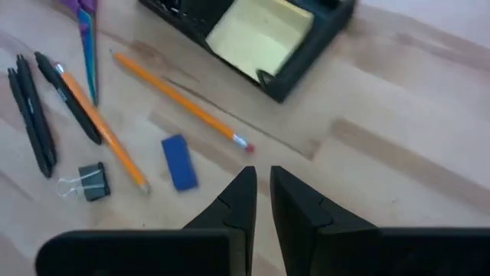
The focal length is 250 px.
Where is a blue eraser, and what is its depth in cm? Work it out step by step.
Pixel: (174, 145)
Endpoints: (172, 136), (187, 189)
Size in pixels = sqrt((187 - 172)**2 + (189 - 136)**2) = 55 px
Actual size ~ 4.9 cm
Depth = focal length * actual size / size in pixels = 250 * 4.9 / 55 = 22.3 cm
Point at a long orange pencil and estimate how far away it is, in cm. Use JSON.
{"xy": [128, 64], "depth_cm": 25.6}
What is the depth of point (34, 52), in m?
0.28
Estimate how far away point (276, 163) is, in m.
0.21
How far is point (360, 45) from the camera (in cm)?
21.2
